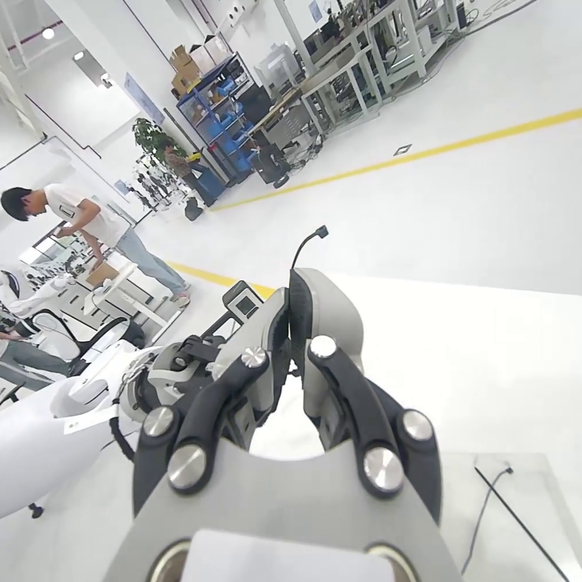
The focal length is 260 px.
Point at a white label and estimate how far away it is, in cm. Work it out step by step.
Location: (231, 570)
Endpoints: (184, 569), (391, 569)
Size in pixels = 391 − 184 = 207 px
Actual size ≈ 3.6 cm
Depth = focal length × actual size ÷ size in pixels = 260 × 3.6 ÷ 207 = 4.5 cm
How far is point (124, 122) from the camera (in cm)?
528.0
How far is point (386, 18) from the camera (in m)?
2.884
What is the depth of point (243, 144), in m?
4.612
